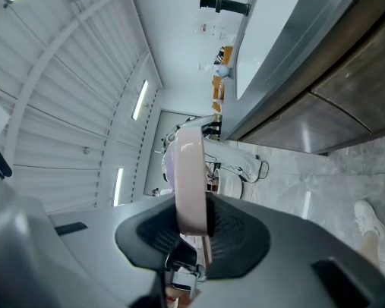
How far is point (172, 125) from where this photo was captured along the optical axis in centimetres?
456.9

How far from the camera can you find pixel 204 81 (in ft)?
12.47

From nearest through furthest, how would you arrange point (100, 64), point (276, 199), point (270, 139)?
point (270, 139)
point (276, 199)
point (100, 64)

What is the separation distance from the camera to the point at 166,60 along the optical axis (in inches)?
116.97

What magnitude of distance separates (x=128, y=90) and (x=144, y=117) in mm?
1566

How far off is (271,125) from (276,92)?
0.17 meters

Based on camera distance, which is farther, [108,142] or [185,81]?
[185,81]

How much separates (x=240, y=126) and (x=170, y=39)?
3625mm

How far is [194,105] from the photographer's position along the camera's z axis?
14.569ft

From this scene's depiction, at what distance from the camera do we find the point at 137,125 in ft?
11.88

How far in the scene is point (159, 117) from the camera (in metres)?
4.49

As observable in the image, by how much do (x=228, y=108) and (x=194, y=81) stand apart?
4.28 meters

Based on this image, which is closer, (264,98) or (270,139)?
(264,98)

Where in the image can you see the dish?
[189, 173]

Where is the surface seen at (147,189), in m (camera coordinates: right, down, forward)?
(-1.808, 1.435, 4.400)

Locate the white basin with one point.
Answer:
(273, 14)

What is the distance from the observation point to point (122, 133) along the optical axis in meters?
2.90

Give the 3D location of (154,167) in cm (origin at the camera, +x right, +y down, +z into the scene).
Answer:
(-150.4, 54.6, 446.4)

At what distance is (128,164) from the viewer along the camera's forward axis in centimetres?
358.0
